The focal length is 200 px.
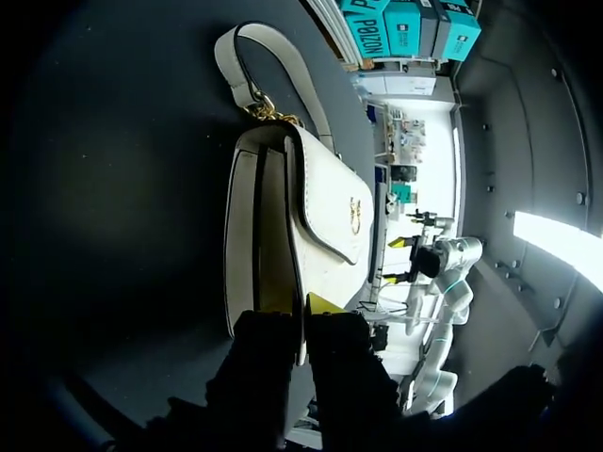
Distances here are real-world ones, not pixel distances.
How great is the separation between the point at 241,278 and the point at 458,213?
542.1 cm

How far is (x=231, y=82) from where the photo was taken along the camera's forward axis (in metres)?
0.096

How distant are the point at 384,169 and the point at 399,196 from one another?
0.712 metres

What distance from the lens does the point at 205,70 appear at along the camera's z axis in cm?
7.9

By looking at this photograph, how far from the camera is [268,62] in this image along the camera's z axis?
0.416 ft

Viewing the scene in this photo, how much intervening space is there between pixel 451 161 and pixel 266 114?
217.95 inches

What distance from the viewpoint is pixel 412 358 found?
383.4cm

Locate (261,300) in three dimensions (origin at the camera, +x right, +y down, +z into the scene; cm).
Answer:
(-2.3, 4.5, 11.0)

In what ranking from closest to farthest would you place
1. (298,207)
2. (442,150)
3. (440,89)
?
(298,207) → (440,89) → (442,150)

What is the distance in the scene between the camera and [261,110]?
0.123m

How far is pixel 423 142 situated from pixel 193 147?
5.461 m

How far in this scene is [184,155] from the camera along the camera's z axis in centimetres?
8.2

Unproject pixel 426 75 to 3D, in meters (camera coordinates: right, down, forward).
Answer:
(2.420, -2.874, 2.456)

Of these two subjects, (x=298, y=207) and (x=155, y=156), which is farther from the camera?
(x=298, y=207)

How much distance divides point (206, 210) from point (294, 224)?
48mm

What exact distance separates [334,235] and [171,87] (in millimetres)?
128

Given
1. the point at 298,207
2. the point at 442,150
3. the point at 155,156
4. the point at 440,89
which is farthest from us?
the point at 442,150

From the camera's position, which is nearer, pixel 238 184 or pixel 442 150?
pixel 238 184

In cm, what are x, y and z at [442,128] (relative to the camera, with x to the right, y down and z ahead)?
(362.4, -246.1, 372.7)

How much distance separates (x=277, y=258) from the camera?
108 millimetres

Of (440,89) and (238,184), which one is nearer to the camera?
(238,184)

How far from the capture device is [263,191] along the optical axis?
11.1cm

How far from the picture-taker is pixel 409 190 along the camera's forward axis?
4.145m
